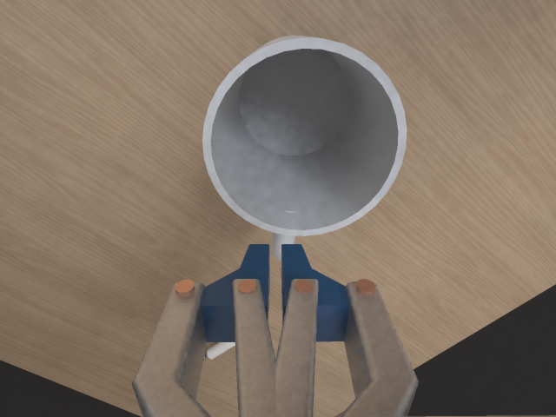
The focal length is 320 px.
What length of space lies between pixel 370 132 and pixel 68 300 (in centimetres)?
29.1

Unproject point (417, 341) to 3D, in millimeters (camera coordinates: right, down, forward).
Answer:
(135, 129, 307)

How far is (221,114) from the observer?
0.130 m

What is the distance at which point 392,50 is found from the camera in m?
0.185

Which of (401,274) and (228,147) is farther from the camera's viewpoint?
(401,274)

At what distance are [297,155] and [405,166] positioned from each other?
0.249 feet

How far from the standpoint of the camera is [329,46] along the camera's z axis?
0.099m

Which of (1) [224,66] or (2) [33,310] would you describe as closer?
(1) [224,66]

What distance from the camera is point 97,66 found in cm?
19.0

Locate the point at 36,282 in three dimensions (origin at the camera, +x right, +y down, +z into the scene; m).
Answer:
(-0.207, 0.064, 0.273)

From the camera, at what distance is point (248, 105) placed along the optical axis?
0.644ft

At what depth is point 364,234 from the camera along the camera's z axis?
247 mm

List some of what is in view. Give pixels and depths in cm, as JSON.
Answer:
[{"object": "mug", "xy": [304, 137], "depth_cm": 20.6}, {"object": "plug", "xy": [218, 349], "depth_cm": 30.0}]

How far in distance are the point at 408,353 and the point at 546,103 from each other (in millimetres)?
243

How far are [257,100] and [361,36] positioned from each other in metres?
0.070

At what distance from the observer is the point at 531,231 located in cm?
24.5

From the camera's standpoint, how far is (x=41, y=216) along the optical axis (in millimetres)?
241

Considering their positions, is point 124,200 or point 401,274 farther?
point 401,274
